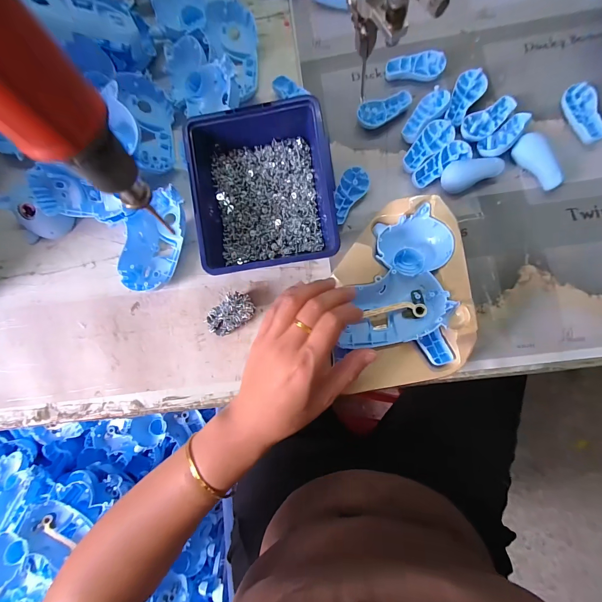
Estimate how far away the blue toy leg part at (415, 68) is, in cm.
38.5
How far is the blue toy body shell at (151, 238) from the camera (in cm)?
37.0
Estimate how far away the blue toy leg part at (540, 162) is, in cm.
34.6
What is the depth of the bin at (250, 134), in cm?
34.3
